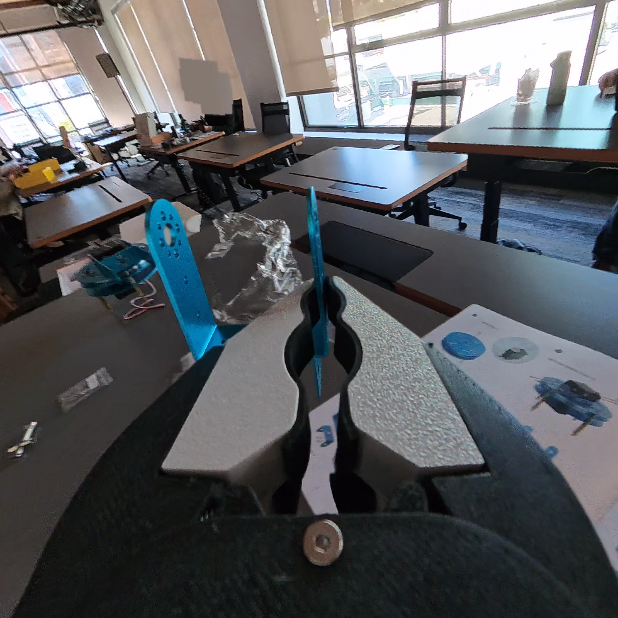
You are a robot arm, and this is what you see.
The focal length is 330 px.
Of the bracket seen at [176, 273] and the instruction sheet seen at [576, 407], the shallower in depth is the bracket.
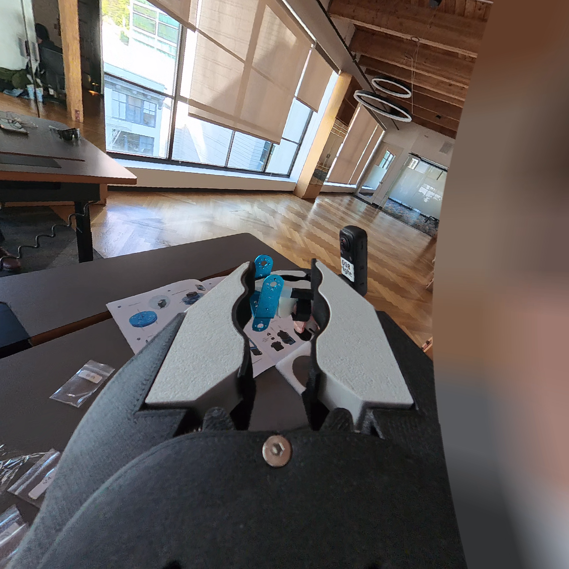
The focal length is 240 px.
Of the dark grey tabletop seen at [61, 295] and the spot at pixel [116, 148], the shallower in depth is the dark grey tabletop seen at [61, 295].
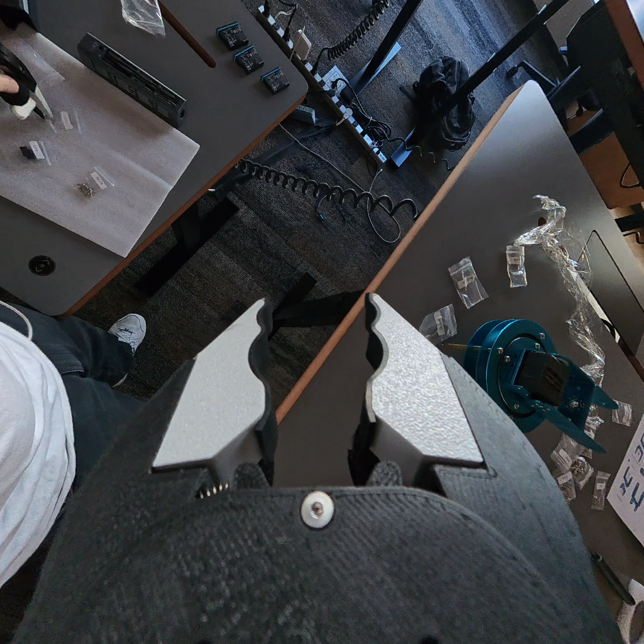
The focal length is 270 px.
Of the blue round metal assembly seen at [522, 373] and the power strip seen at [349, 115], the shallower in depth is the blue round metal assembly.
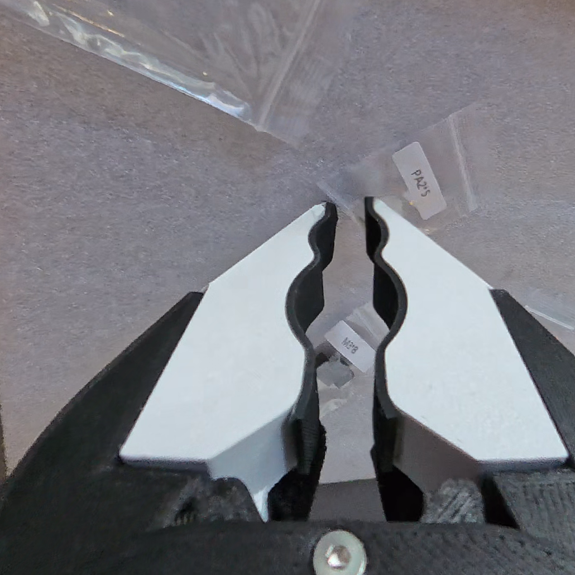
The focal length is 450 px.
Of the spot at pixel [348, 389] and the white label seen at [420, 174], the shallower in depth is the white label seen at [420, 174].
